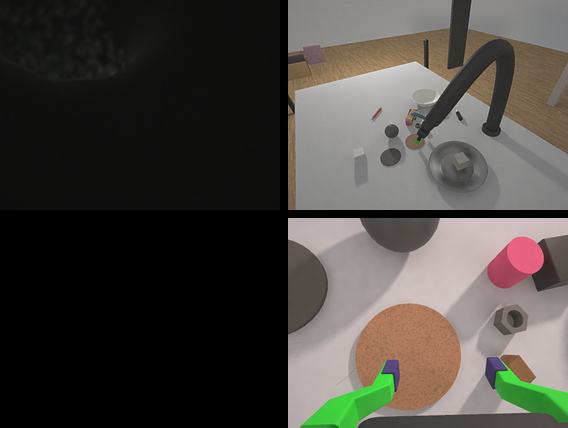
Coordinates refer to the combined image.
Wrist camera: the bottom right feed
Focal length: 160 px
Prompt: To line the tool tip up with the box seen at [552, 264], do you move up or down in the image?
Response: Direction: up.

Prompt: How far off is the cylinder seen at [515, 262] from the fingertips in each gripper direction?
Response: Move 2.5 inches right, 3.0 inches up and 1.6 inches forward.

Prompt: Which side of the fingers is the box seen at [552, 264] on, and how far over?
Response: Something like 4.2 inches right.

